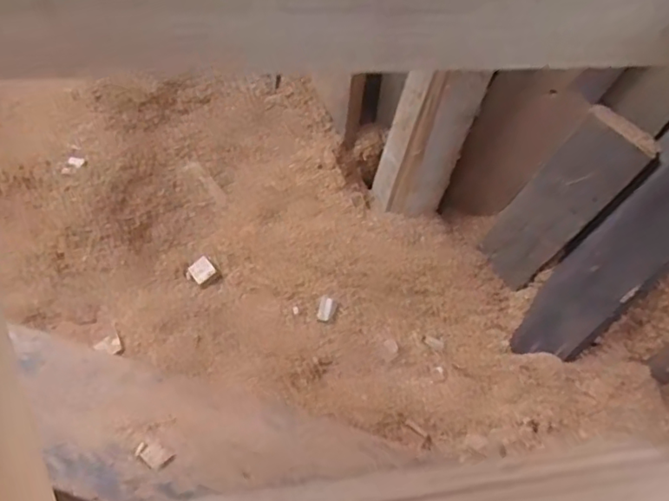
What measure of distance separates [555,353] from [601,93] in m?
0.516

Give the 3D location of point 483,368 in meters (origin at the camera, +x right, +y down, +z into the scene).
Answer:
(0.297, 0.235, 1.159)

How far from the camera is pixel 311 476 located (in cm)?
74.0

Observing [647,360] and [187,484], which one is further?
[647,360]

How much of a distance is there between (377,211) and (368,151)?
11.9cm

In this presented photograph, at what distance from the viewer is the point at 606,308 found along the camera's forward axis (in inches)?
43.70

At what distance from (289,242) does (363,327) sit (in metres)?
0.211

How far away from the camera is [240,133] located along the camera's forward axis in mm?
1185

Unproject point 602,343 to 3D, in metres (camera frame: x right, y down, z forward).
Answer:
(0.547, 0.190, 1.184)

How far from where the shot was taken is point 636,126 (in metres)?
0.922

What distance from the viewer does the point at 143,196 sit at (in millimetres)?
1173

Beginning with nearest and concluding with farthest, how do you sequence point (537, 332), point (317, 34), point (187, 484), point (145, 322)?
point (317, 34) → point (187, 484) → point (145, 322) → point (537, 332)

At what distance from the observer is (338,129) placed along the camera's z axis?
111.9 cm

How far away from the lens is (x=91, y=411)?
770 mm

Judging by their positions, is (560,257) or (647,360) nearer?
(560,257)

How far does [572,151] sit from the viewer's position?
3.166 ft

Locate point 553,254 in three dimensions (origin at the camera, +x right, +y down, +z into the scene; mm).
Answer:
(400, 7, 1063)

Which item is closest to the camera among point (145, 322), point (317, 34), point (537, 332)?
point (317, 34)

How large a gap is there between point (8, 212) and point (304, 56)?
1.045 m

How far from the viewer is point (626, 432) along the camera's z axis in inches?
47.45

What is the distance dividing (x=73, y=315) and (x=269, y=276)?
37.9cm

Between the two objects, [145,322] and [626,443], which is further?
[626,443]

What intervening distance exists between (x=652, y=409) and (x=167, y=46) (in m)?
1.259
